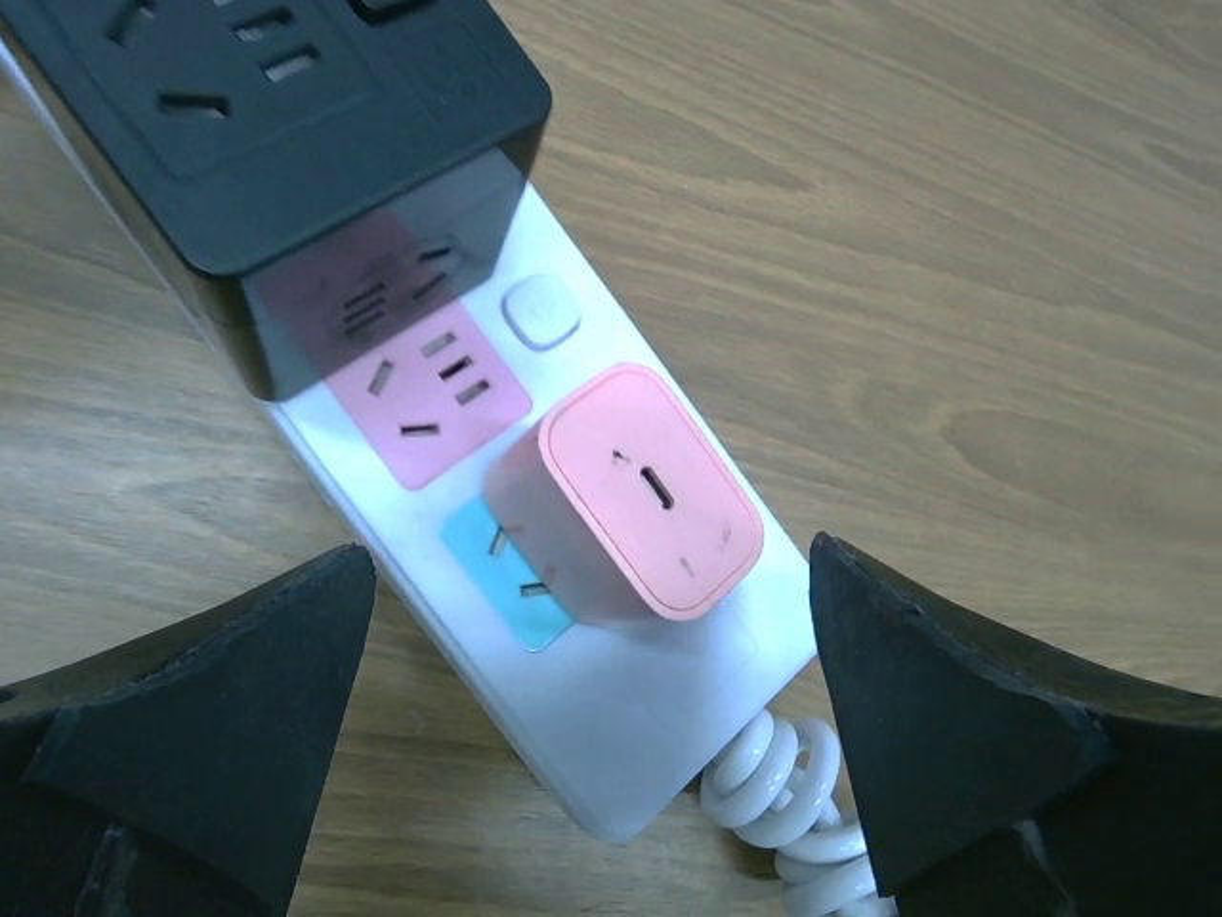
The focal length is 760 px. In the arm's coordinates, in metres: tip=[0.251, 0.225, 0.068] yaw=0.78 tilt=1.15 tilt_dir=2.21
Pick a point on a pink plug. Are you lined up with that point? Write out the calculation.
Pink plug: at (617, 497)
Going straight down, the gripper lands at: (588, 561)
Error right in the image ≈ -0.003 m
Error up in the image ≈ 0.007 m
Image right, in the arm's axes = (cos(yaw), sin(yaw)) = (cos(0.78), sin(0.78)) = (0.711, 0.703)
Image up, in the arm's axes = (-sin(yaw), cos(yaw)) = (-0.703, 0.711)
Move = error right * image right + error up * image up = -0.003 * (0.711, 0.703) + 0.007 * (-0.703, 0.711) = (-0.007, 0.003) m
Goal = tip + move = (0.251, 0.225) + (-0.007, 0.003) = (0.244, 0.228) m
Distance to move = sqrt((-0.007)^2 + 0.003^2) = 0.008 m
Lined up (within 0.02 m)? 0.008 < 0.02, so yes
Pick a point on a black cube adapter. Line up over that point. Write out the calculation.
Black cube adapter: at (316, 163)
Going straight down, the gripper lands at: (588, 561)
Error right in the image ≈ -0.052 m
Error up in the image ≈ 0.046 m
Image right, in the arm's axes = (cos(yaw), sin(yaw)) = (cos(0.78), sin(0.78)) = (0.711, 0.703)
Image up, in the arm's axes = (-sin(yaw), cos(yaw)) = (-0.703, 0.711)
Move = error right * image right + error up * image up = -0.052 * (0.711, 0.703) + 0.046 * (-0.703, 0.711) = (-0.069, -0.004) m
Goal = tip + move = (0.251, 0.225) + (-0.069, -0.004) = (0.182, 0.221) m
Distance to move = sqrt((-0.069)^2 + (-0.004)^2) = 0.069 m
Already lined up (within 0.02 m)? 0.069 >= 0.02, so no
